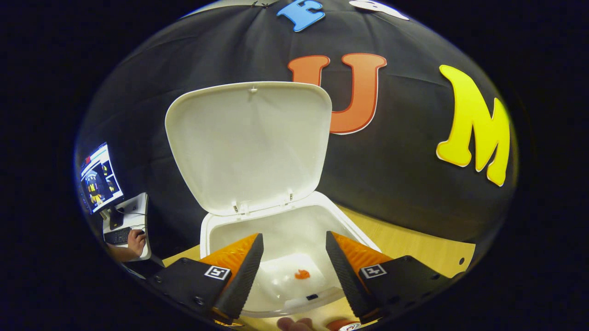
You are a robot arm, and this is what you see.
**Question:** Determine the additional camera distance of the open white bin at [294, 230] over the surface at [264, 199]. In cm, please.
**Answer:** 6.3 centimetres

**Question:** What is the depth value of the lid at [248, 147], in cm?
**Answer:** 16.4 centimetres

**Question:** What's the depth of the surface at [260, 132] in this frame, in cm?
**Answer:** 16.0 centimetres

**Question:** How far from the camera would you say the surface at [183, 113] is, in cm?
**Answer:** 10.8 centimetres

**Question:** how much further back is the surface at [343, 169] compared to the surface at [285, 214]
In cm, please.
**Answer:** 22.2 centimetres

**Question:** is the surface at [333, 86] more distant from the lens than the surface at [280, 162]
**Answer:** Yes

